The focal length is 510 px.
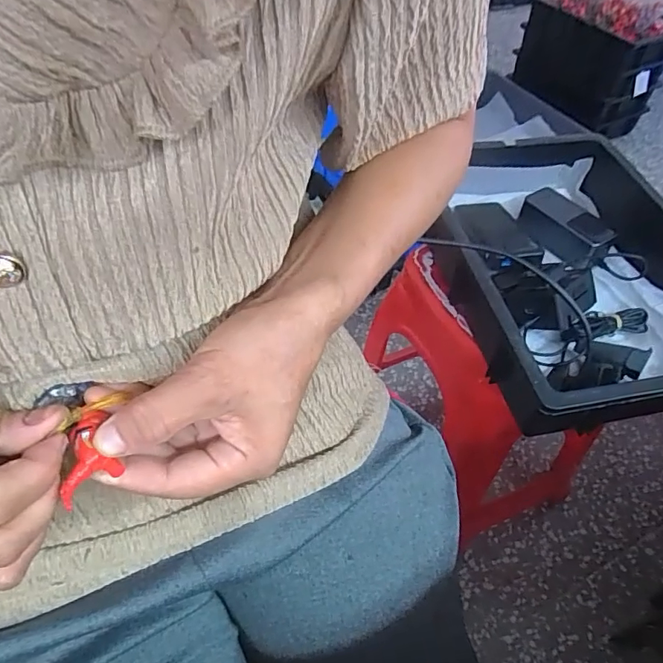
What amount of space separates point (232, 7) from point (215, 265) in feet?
0.306

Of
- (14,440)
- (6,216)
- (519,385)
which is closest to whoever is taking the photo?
(6,216)

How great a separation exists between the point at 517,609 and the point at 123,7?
932mm

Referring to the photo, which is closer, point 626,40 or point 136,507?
point 136,507

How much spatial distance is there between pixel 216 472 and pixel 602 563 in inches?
35.05

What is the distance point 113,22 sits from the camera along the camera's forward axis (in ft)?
0.535

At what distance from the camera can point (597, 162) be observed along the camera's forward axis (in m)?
0.772

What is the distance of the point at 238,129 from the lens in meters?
0.191

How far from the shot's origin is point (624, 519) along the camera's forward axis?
2.983 feet

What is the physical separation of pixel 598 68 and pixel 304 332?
6.783 feet

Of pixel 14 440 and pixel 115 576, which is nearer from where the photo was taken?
pixel 14 440

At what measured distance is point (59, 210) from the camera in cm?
19.1

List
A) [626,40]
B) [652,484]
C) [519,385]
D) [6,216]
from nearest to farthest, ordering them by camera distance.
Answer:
[6,216] < [519,385] < [652,484] < [626,40]

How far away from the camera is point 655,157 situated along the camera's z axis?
6.335 ft

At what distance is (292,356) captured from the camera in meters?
0.240

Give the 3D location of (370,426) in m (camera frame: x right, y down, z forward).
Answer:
(0.028, 0.069, 0.349)

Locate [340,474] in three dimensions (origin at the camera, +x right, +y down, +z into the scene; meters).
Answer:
(0.006, 0.096, 0.322)

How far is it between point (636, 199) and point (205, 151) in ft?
2.344

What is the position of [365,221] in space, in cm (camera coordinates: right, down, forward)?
(2.0, -6.0, 30.4)

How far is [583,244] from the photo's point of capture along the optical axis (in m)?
0.712

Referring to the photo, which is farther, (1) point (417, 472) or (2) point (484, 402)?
(2) point (484, 402)

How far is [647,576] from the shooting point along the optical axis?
862 millimetres

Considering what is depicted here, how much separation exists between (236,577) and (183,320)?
0.163 meters
